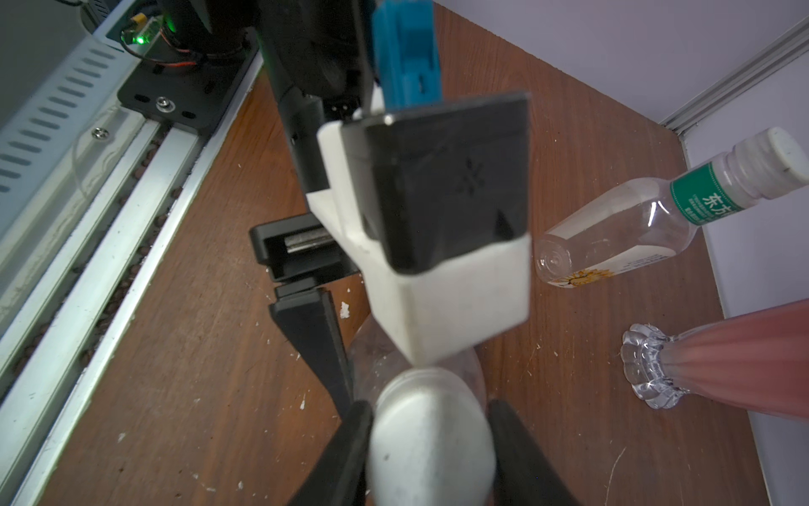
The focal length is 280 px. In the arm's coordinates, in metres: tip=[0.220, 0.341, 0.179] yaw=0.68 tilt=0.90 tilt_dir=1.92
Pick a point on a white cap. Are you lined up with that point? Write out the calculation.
White cap: pixel (431, 448)
Going straight down, the gripper lands at: (420, 416)
Error right in the image ≈ -0.004 m
Error up in the image ≈ -0.005 m
Image right, in the arm's axes = (cos(yaw), sin(yaw)) = (cos(0.68), sin(0.68)) = (0.778, 0.629)
Image up, in the arm's axes = (-sin(yaw), cos(yaw)) = (-0.629, 0.778)
Move = error right × image right + error up × image up = -0.004 × (0.778, 0.629) + (-0.005) × (-0.629, 0.778) = (0.000, -0.006) m
New position = tip + move = (0.220, 0.341) + (0.000, -0.006) = (0.220, 0.335) m
Distance to move = √(0.000² + (-0.006)²) = 0.006 m
Lined up (within 0.02 m)? 0.006 < 0.02, so yes
